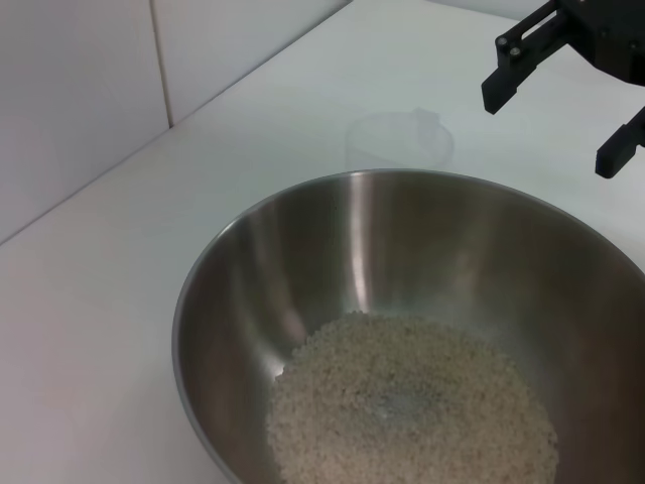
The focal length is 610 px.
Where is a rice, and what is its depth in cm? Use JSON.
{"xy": [413, 413], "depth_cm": 32.9}
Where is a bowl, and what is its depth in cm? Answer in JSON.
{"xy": [253, 262], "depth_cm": 33.0}
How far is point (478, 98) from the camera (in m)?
0.588
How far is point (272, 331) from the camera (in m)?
0.347
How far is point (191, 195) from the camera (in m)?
0.474
